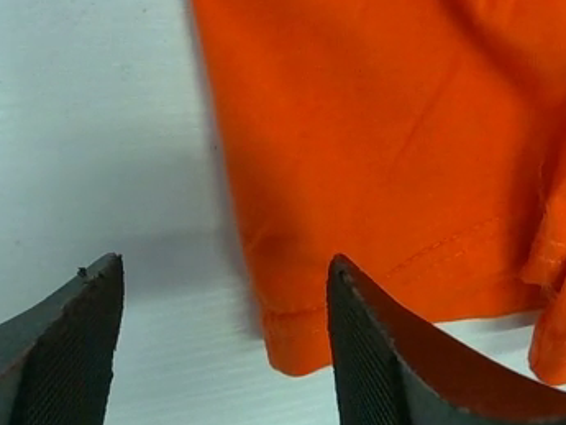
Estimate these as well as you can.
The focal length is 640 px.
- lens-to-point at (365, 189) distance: 18 cm
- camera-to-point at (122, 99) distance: 16 cm
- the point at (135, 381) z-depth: 19 cm
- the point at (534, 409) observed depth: 7 cm
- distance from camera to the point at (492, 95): 18 cm
